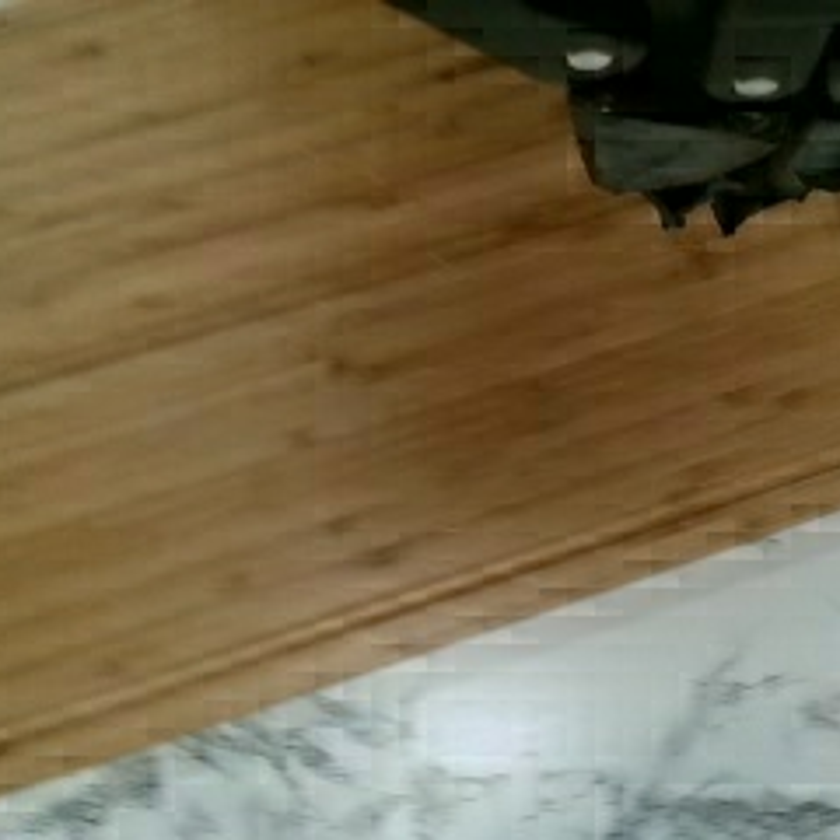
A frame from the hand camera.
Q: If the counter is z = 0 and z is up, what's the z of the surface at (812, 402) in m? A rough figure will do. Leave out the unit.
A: 0.02
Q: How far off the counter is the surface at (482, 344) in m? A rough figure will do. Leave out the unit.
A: 0.02
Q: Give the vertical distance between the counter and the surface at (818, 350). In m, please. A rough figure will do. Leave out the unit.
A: 0.02
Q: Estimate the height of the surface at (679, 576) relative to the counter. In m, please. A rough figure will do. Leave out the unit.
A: 0.00
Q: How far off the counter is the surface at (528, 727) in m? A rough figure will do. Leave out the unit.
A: 0.00
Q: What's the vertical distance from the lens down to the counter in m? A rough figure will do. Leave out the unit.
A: 0.40
